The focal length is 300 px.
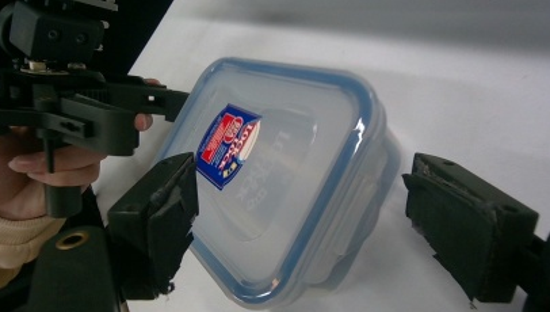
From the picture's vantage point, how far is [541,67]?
0.114 m

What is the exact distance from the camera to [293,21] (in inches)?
9.03

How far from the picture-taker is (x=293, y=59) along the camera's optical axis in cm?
21.3

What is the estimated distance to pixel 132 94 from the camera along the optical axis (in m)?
0.214

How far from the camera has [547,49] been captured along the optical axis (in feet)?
0.378

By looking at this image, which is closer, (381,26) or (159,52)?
(381,26)

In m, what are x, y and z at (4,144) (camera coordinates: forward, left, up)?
(0.198, 0.181, 0.008)

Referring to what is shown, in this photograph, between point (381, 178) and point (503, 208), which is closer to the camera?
point (503, 208)

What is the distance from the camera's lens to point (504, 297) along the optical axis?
0.216ft

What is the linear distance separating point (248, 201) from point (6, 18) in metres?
0.199

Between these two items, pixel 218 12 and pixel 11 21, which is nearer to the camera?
pixel 11 21

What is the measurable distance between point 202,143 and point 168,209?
0.081m

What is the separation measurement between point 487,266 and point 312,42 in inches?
6.97

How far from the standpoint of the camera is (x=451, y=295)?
108 millimetres

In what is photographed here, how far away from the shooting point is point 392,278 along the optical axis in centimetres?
12.2

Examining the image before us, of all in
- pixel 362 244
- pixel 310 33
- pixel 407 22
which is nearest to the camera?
pixel 362 244

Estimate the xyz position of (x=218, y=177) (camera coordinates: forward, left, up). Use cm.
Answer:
(13.2, 2.5, -0.9)

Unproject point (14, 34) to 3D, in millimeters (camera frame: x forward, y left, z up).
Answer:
(188, 167, 78)

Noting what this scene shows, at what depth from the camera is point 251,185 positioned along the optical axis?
11.8cm

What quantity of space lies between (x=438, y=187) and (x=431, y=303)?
59mm

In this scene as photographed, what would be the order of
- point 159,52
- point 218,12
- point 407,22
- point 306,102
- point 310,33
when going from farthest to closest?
1. point 159,52
2. point 218,12
3. point 310,33
4. point 407,22
5. point 306,102

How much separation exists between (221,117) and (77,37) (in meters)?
0.145
